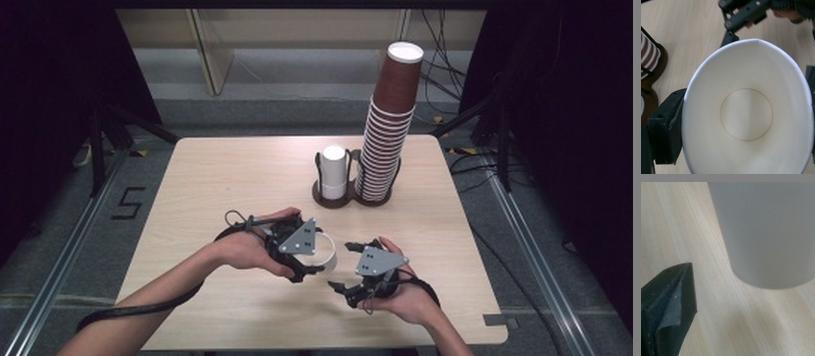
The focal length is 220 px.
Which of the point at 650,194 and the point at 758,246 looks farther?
the point at 650,194

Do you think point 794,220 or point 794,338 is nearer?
point 794,220

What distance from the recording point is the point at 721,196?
0.296ft

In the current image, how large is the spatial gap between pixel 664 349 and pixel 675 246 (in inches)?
5.23

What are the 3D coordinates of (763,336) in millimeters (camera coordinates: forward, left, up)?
(150, -25, -45)

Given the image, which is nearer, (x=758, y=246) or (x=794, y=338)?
(x=758, y=246)

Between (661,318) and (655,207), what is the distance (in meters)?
0.18

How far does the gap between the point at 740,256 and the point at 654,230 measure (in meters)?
0.13

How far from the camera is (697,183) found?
267 mm

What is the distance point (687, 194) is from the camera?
0.816 feet

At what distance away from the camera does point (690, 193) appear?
251 millimetres

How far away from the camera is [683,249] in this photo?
195mm

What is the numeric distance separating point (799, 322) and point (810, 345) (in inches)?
0.68

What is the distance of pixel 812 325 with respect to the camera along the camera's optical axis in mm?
157

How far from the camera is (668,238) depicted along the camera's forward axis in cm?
20.3

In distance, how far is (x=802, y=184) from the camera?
2.98 inches

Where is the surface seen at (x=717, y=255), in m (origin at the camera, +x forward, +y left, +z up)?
(0.194, 0.008, 0.011)

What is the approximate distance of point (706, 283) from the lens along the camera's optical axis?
0.17 m

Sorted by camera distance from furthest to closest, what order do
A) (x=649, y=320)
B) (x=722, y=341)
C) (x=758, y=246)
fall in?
(x=722, y=341), (x=758, y=246), (x=649, y=320)

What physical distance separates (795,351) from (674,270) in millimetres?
100

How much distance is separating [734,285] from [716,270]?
0.066 ft

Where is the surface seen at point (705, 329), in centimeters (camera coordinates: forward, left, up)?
(15.1, 1.4, -3.9)

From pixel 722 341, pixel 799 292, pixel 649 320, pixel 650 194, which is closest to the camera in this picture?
pixel 649 320
